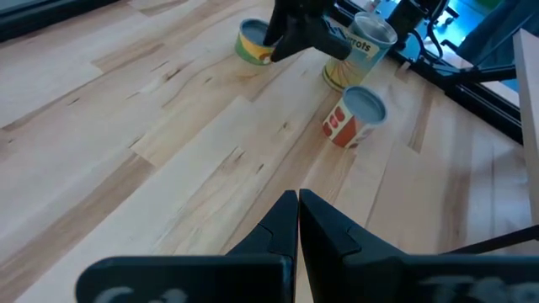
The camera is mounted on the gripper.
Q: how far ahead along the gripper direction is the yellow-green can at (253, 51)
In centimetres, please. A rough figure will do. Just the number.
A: 32
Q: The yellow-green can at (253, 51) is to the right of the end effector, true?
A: no
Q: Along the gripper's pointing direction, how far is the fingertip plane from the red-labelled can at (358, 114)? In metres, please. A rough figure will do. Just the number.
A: 0.23
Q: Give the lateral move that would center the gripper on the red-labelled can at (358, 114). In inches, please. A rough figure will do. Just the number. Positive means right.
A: 4
